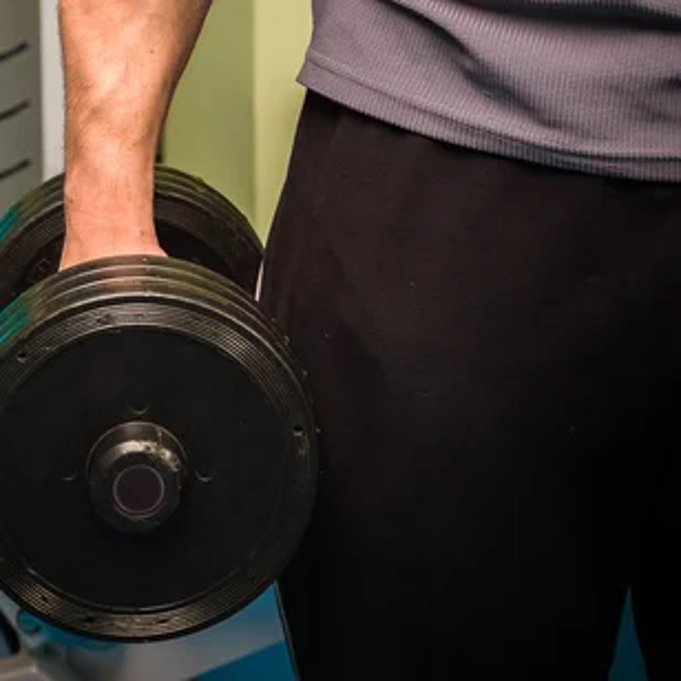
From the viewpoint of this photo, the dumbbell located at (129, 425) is 116.1 centimeters away.
